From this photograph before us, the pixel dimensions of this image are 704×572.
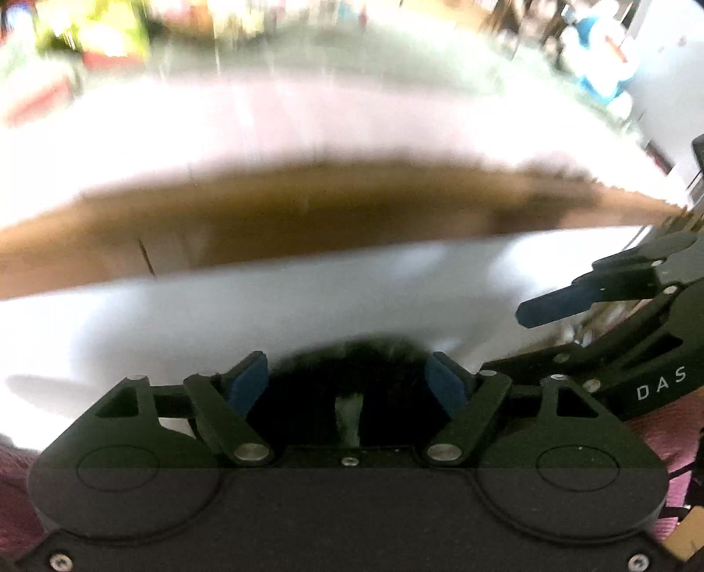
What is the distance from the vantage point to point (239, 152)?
0.107m

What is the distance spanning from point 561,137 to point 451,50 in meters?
0.184

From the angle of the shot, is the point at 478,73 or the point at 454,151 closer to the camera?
the point at 454,151

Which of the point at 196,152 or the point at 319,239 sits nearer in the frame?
the point at 196,152

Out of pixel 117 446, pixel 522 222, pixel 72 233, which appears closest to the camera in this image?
pixel 117 446

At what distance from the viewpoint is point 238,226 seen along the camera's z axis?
120 mm

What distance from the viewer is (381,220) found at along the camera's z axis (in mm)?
150

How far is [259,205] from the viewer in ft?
0.370

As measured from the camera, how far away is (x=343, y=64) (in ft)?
0.582

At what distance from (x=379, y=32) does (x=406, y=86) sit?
0.174 m

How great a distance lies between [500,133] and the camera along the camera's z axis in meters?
0.172

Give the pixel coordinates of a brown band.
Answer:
(308, 211)

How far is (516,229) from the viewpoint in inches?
8.30

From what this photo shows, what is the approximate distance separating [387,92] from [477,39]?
1.650 feet

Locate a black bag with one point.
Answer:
(352, 359)

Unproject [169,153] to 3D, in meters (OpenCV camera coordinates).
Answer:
(-0.065, -0.045, 0.099)

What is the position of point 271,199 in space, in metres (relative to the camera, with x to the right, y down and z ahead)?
(-0.028, -0.028, 0.113)

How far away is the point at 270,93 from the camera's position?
0.136 m

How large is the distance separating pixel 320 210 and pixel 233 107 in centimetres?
6.2
